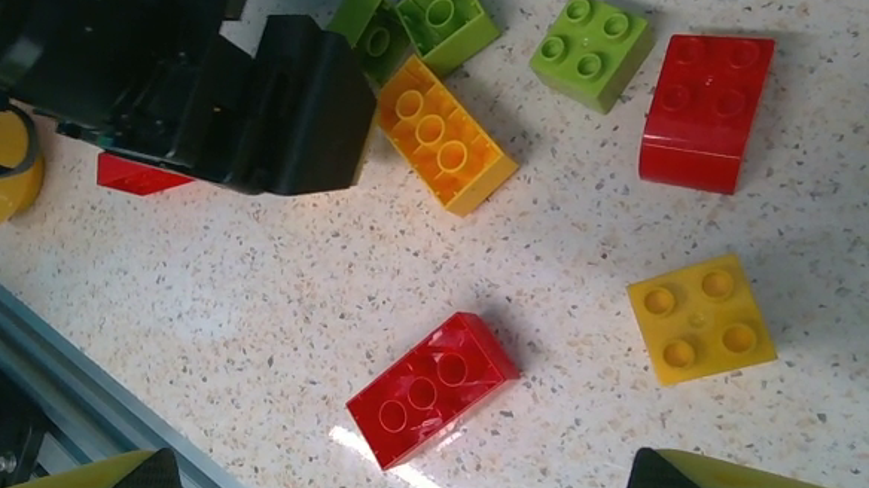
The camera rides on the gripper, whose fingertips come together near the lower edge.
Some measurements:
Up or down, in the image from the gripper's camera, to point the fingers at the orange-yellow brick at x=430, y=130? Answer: up
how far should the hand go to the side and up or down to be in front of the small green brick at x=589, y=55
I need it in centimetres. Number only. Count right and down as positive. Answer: 6.8, -4.7
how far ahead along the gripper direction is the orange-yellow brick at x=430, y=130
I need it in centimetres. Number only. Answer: 17.2
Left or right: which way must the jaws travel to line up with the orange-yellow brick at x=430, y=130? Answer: right
